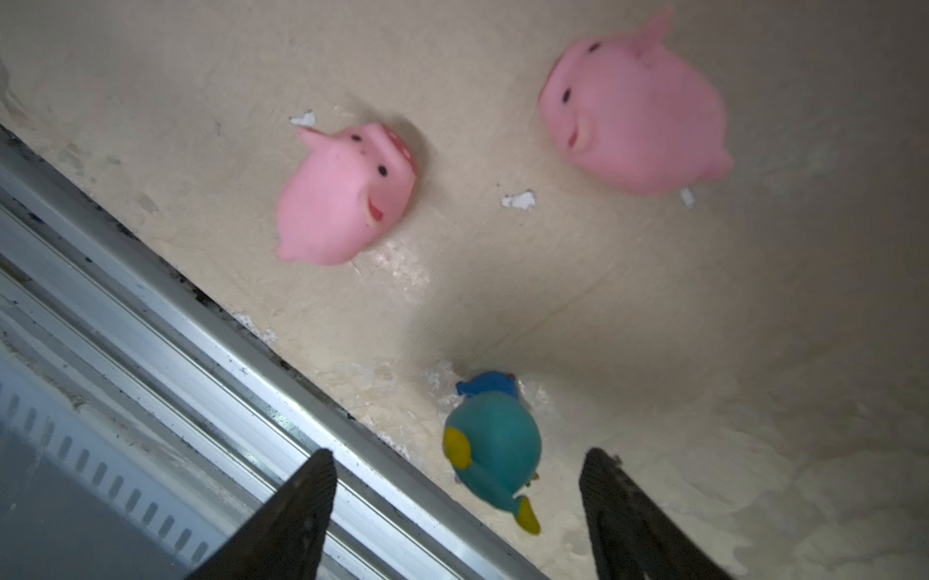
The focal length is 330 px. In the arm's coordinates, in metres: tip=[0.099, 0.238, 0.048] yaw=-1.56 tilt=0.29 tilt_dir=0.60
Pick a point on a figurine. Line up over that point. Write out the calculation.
Figurine: at (491, 442)
Where the gripper would land: (455, 472)
Offset right in the image ≈ 0.010 m
Offset up in the image ≈ 0.012 m
Image right, in the arm's axes = (cos(yaw), sin(yaw)) = (cos(-1.56), sin(-1.56)) = (0.011, -1.000)
Image up, in the arm's axes = (-sin(yaw), cos(yaw)) = (1.000, 0.011)
Move = offset right · image right + offset up · image up = 0.010 · (0.011, -1.000) + 0.012 · (1.000, 0.011) = (0.012, -0.010) m
Goal = tip + move = (0.099, 0.238) + (0.012, -0.010) = (0.111, 0.228) m
Length of the move = √(0.012² + (-0.010)²) = 0.016 m
Lined up to begin with (within 0.02 m)? 0.016 < 0.02, so yes
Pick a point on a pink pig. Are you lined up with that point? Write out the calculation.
Pink pig: at (634, 113)
Where the gripper would land: (455, 472)
Offset right in the image ≈ 0.042 m
Offset up in the image ≈ 0.090 m
Image right, in the arm's axes = (cos(yaw), sin(yaw)) = (cos(-1.56), sin(-1.56)) = (0.011, -1.000)
Image up, in the arm's axes = (-sin(yaw), cos(yaw)) = (1.000, 0.011)
Move = offset right · image right + offset up · image up = 0.042 · (0.011, -1.000) + 0.090 · (1.000, 0.011) = (0.090, -0.041) m
Goal = tip + move = (0.099, 0.238) + (0.090, -0.041) = (0.189, 0.197) m
Length of the move = √(0.090² + (-0.041)²) = 0.099 m
Lined up (within 0.02 m)? 0.099 ≥ 0.02, so no
